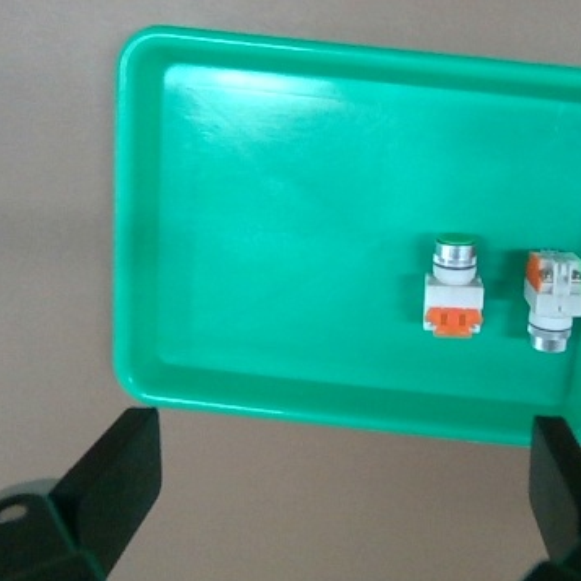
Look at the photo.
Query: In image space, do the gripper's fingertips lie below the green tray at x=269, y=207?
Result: yes
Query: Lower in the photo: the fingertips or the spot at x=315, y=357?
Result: the fingertips
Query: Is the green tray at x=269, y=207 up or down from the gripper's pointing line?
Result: up
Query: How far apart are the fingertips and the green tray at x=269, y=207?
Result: 27.7 cm
